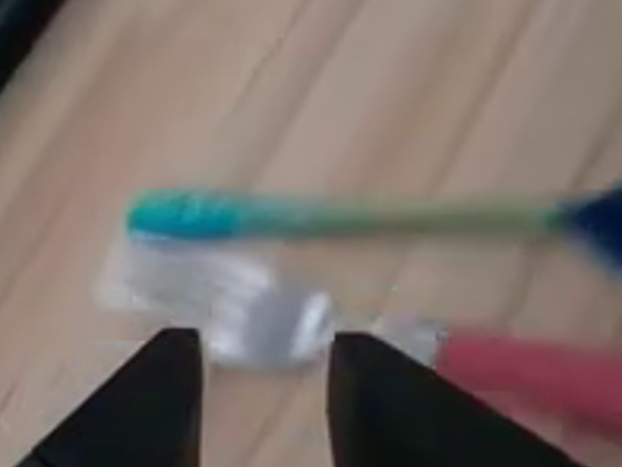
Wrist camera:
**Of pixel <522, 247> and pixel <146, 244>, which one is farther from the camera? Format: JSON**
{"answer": "pixel <146, 244>"}

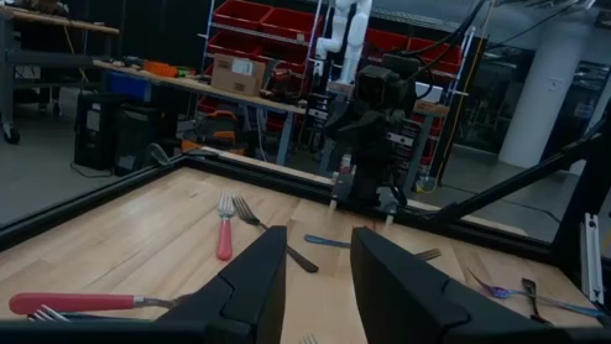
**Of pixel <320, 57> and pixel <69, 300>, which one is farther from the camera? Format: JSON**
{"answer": "pixel <320, 57>"}

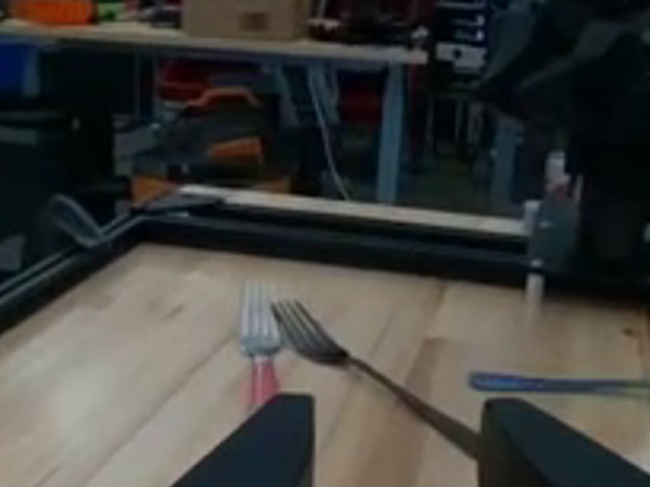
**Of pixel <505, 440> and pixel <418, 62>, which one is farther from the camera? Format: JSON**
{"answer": "pixel <418, 62>"}

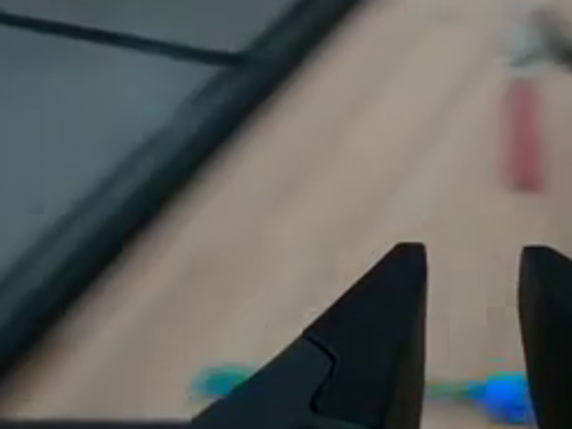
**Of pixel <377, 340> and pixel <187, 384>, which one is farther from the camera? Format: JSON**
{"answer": "pixel <187, 384>"}

